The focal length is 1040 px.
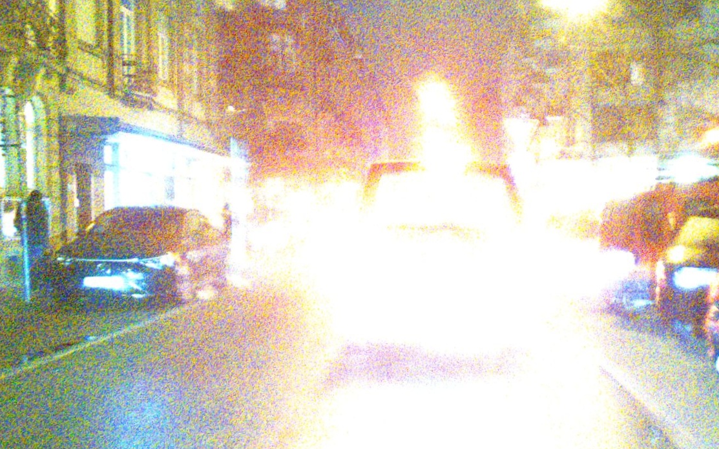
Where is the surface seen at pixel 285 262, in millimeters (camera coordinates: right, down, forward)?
(-2167, 1063, 31193)

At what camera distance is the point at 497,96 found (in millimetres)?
26206

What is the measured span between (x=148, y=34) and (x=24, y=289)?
11.6m

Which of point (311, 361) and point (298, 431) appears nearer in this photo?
point (298, 431)

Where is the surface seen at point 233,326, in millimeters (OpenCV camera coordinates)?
(-1677, 1299, 14276)

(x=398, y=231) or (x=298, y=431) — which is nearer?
(x=298, y=431)

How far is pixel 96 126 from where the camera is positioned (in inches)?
912

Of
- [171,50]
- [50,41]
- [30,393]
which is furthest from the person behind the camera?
[171,50]

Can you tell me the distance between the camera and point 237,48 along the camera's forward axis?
199ft

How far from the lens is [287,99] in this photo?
61913 millimetres

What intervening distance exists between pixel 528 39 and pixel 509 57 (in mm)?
650

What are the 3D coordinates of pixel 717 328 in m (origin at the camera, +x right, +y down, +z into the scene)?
(2.82, 0.78, 8.01)

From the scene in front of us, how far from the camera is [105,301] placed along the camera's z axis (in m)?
16.0

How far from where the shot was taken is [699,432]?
7192 mm

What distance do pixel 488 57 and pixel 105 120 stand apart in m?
9.51

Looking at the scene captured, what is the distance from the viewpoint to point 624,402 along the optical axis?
320 inches

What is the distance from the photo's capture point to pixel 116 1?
26.5 m

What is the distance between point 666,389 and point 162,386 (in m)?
4.28

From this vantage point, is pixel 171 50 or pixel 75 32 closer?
pixel 75 32

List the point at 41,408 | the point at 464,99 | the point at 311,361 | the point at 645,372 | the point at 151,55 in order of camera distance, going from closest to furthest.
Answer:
the point at 41,408 → the point at 645,372 → the point at 311,361 → the point at 464,99 → the point at 151,55

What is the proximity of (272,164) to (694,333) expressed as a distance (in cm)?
5405

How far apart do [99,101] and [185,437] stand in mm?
19279

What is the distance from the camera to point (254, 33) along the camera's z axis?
6069 centimetres
